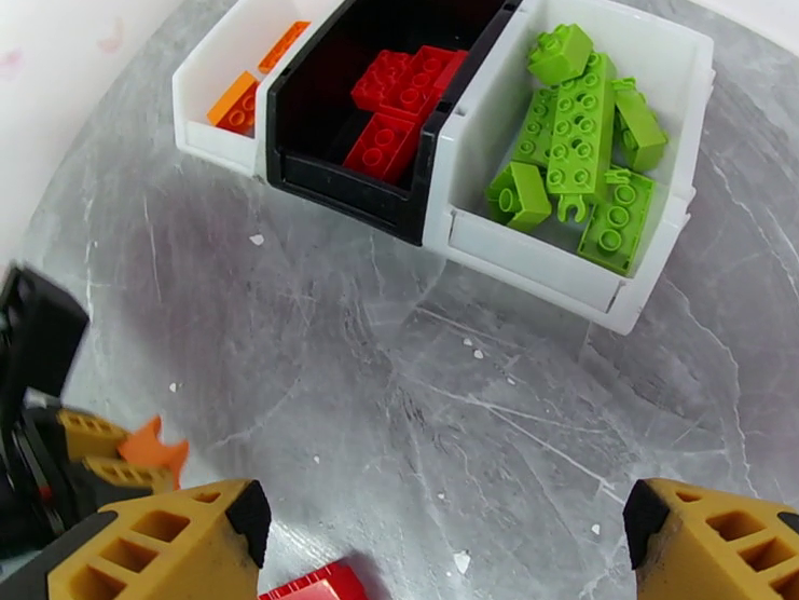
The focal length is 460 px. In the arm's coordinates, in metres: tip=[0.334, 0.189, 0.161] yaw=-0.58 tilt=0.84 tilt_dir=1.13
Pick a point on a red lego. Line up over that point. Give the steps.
Red lego: at (330, 588)
Where the gripper would land: (493, 469)
Offset right in the image ≈ -0.085 m
Offset up in the image ≈ -0.069 m
Image right, in the arm's axes = (cos(yaw), sin(yaw)) = (cos(-0.58), sin(-0.58)) = (0.836, -0.548)
Image up, in the arm's axes = (-sin(yaw), cos(yaw)) = (0.548, 0.836)
Move = offset right × image right + offset up × image up = -0.085 × (0.836, -0.548) + (-0.069) × (0.548, 0.836) = (-0.109, -0.011) m
New position = tip + move = (0.334, 0.189) + (-0.109, -0.011) = (0.225, 0.178) m
Distance to move = √((-0.109)² + (-0.011)²) = 0.110 m
Already lined up (within 0.02 m)? 0.110 ≥ 0.02, so no
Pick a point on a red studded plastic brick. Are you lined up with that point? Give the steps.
Red studded plastic brick: at (384, 71)
Where the gripper would land: (493, 469)
Offset right in the image ≈ -0.062 m
Offset up in the image ≈ 0.263 m
Image right, in the arm's axes = (cos(yaw), sin(yaw)) = (cos(-0.58), sin(-0.58)) = (0.836, -0.548)
Image up, in the arm's axes = (-sin(yaw), cos(yaw)) = (0.548, 0.836)
Move = offset right × image right + offset up × image up = -0.062 × (0.836, -0.548) + 0.263 × (0.548, 0.836) = (0.092, 0.254) m
New position = tip + move = (0.334, 0.189) + (0.092, 0.254) = (0.426, 0.443) m
Distance to move = √(0.092² + 0.254²) = 0.270 m
Lined up (within 0.02 m)? 0.270 ≥ 0.02, so no
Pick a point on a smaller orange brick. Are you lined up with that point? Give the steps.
Smaller orange brick: at (264, 63)
Where the gripper would land: (493, 469)
Offset right in the image ≈ -0.185 m
Offset up in the image ≈ 0.326 m
Image right, in the arm's axes = (cos(yaw), sin(yaw)) = (cos(-0.58), sin(-0.58)) = (0.836, -0.548)
Image up, in the arm's axes = (-sin(yaw), cos(yaw)) = (0.548, 0.836)
Move = offset right × image right + offset up × image up = -0.185 × (0.836, -0.548) + 0.326 × (0.548, 0.836) = (0.024, 0.374) m
New position = tip + move = (0.334, 0.189) + (0.024, 0.374) = (0.358, 0.563) m
Distance to move = √(0.024² + 0.374²) = 0.375 m
Lined up (within 0.02 m)? 0.375 ≥ 0.02, so no
